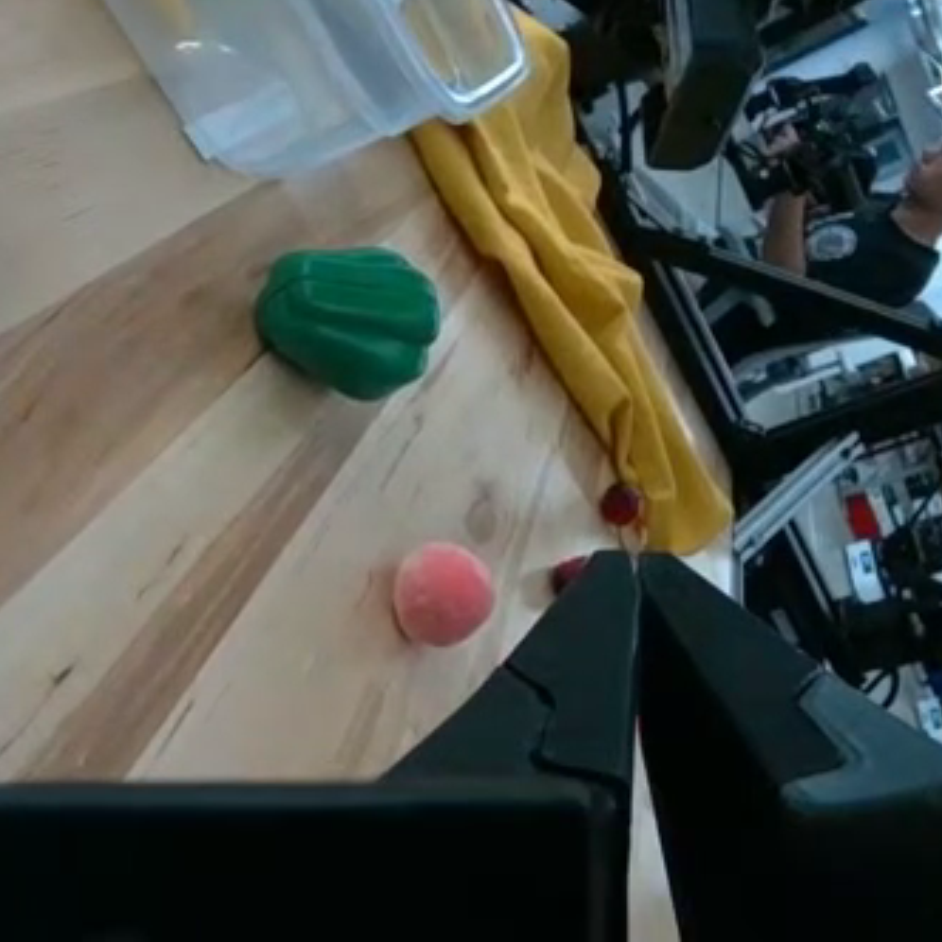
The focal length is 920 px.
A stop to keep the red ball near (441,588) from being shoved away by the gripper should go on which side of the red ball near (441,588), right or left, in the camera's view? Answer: Left
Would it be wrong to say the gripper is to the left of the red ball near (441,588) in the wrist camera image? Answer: Yes
